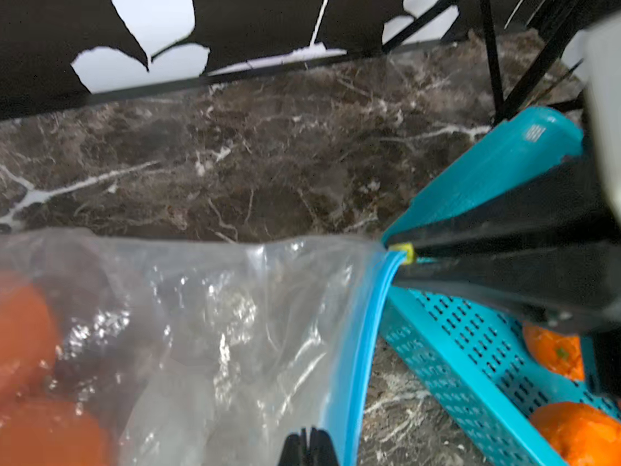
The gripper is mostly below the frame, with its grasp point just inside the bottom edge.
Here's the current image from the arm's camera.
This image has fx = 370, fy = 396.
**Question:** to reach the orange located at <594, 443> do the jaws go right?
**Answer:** yes

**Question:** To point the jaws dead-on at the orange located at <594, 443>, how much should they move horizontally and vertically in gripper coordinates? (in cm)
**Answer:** right 19.6 and down 13.8

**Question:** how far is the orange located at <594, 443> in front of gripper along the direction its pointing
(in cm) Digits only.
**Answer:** 9.9

